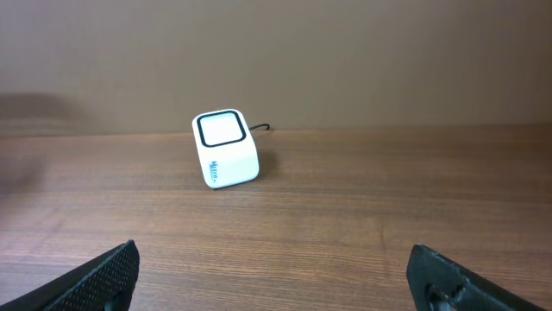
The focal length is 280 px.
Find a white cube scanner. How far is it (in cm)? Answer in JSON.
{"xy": [227, 150], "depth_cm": 42.9}
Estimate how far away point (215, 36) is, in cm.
55.0
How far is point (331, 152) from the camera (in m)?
0.52
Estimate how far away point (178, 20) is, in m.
0.54
